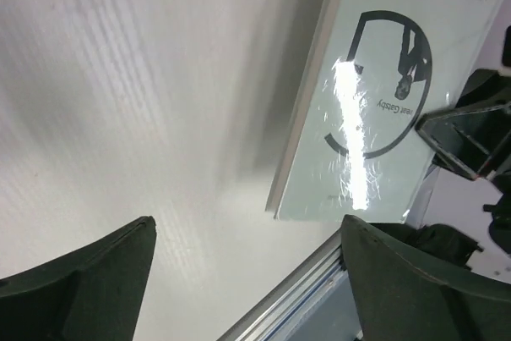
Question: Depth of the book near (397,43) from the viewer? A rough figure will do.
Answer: 23 cm.

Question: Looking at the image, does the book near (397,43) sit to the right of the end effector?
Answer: Yes.

